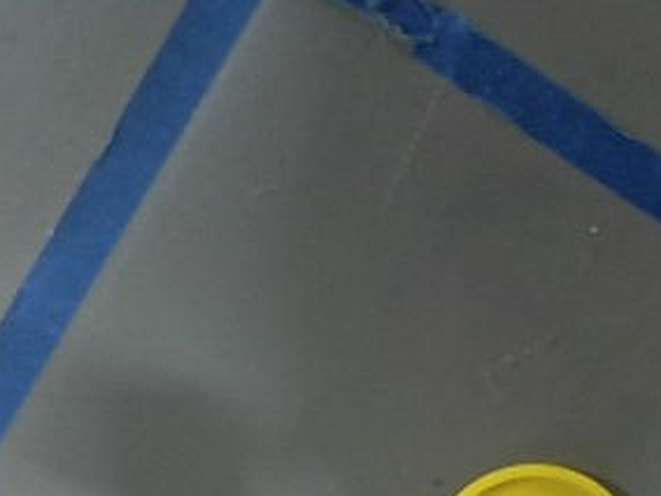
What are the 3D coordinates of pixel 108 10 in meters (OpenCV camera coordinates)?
(-0.037, -0.040, 0.192)

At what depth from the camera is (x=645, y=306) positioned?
187 millimetres

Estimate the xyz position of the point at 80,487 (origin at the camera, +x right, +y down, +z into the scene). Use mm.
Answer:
(-45, 44, 200)

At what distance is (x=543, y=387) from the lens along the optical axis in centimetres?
19.0

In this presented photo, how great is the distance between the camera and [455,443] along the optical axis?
0.192m

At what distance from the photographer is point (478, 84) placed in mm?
187

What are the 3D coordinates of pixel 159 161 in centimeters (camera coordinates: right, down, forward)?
(-2.9, -1.5, 19.3)

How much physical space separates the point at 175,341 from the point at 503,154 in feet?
0.218

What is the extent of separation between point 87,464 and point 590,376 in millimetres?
92

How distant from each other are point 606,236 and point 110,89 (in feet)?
0.292

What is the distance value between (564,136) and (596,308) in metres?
0.031

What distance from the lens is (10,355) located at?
19.9cm

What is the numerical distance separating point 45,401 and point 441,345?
71 mm

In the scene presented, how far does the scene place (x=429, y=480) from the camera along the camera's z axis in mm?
193

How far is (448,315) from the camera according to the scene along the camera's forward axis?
19.0cm

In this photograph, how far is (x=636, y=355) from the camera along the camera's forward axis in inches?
7.39

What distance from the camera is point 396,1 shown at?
0.187 meters

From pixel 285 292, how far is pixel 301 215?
1.4 cm
